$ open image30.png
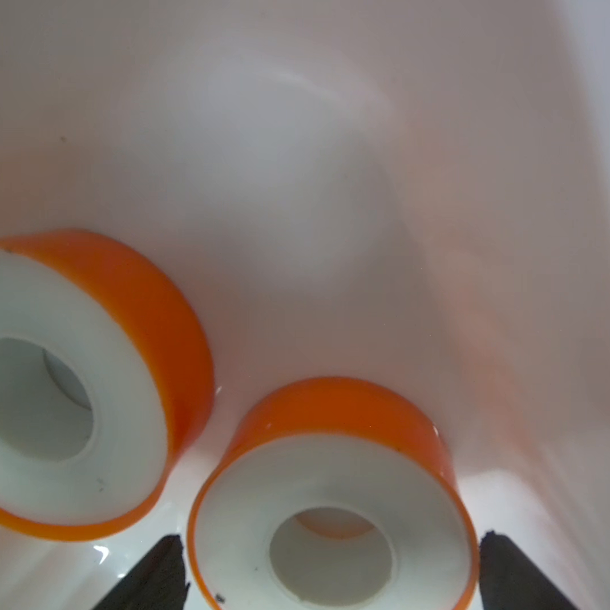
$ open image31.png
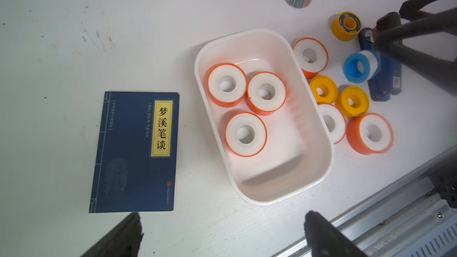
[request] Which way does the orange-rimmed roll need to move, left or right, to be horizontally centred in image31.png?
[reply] left
